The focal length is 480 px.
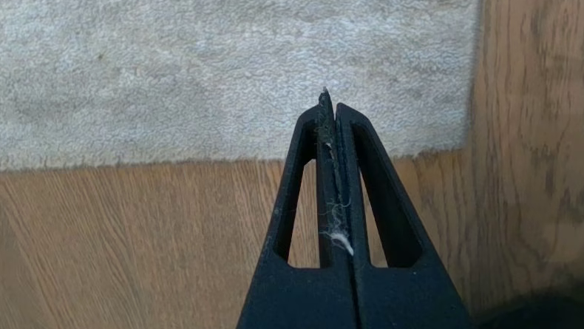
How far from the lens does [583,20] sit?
41.5cm

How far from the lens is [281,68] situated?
0.43 meters

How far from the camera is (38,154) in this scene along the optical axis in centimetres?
48.6

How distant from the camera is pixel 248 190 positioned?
50.4 centimetres

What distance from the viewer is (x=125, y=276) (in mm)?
561

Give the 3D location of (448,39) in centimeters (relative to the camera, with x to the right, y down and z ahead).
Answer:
(13.6, -10.8, 41.2)

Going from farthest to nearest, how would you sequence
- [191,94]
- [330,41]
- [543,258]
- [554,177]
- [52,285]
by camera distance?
[52,285] → [543,258] → [554,177] → [191,94] → [330,41]

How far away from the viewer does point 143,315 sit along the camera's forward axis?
585 mm

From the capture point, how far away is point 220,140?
1.530ft

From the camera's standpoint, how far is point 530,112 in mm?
456

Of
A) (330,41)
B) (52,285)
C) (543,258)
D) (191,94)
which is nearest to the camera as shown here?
(330,41)

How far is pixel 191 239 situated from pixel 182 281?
60mm

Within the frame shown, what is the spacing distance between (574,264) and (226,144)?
1.315 ft

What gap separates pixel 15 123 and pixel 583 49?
1.777 ft

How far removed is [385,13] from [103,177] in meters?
0.33

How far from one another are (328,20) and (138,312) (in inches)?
16.10

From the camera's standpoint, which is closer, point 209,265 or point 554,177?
point 554,177

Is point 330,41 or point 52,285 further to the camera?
point 52,285

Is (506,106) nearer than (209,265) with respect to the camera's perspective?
Yes

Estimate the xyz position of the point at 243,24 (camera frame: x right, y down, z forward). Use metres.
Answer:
(-0.042, -0.123, 0.419)

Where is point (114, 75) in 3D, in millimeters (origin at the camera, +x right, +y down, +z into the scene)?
(-165, -83, 445)

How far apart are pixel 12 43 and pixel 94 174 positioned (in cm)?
14.8

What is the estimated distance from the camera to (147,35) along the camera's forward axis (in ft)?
1.40
